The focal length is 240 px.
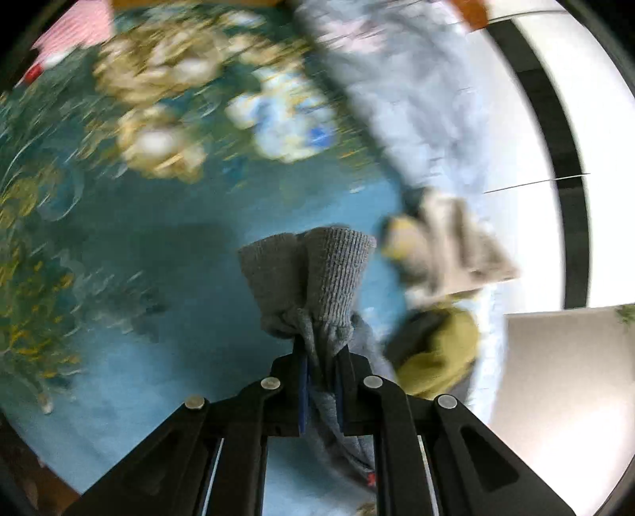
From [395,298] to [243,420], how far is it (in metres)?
0.444

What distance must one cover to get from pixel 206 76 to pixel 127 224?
0.805 ft

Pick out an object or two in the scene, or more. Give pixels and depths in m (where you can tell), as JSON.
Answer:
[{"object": "floral blanket", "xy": [179, 246], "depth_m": 0.225}, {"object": "grey garment", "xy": [318, 278]}]

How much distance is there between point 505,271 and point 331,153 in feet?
1.525

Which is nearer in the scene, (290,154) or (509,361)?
(290,154)

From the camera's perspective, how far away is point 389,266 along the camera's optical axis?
0.460 meters

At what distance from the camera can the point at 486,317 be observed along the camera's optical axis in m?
0.893

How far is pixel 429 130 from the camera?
49.4 cm

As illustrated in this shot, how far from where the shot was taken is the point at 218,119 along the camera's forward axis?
0.263 m

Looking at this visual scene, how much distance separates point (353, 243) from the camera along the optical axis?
0.108 m

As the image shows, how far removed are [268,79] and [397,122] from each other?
0.297m

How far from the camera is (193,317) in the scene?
0.227 metres

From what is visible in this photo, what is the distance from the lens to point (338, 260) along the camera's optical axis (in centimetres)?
10.5

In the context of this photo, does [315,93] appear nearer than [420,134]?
Yes

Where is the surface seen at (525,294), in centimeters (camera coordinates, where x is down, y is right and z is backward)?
(18.9, 150.3, -127.2)

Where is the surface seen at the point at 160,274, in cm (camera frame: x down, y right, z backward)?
(0.6, -15.6, -20.9)

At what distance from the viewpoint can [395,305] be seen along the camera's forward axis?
463 mm
